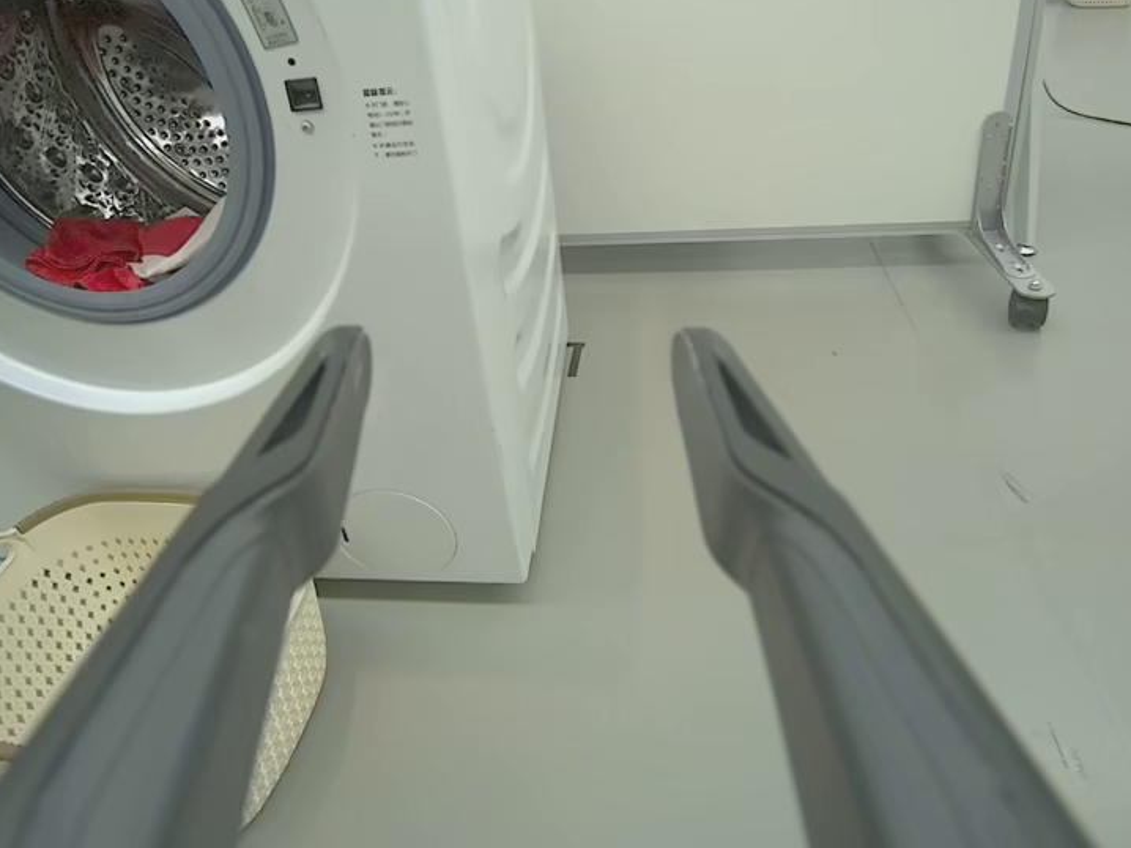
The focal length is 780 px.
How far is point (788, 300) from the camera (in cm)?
108.4
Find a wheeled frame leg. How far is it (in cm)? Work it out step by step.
Position in the image: (999, 128)
Edges: (982, 131), (1028, 328)
Apparent span = sqrt((1028 - 982)^2 + (328 - 131)^2) = 202 px
Actual span ≈ 25.6 cm
Distance from the camera = focal length * actual span / apparent span = 780 * 25.6 / 202 = 98.9 cm
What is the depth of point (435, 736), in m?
0.593
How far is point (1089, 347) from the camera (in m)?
0.906
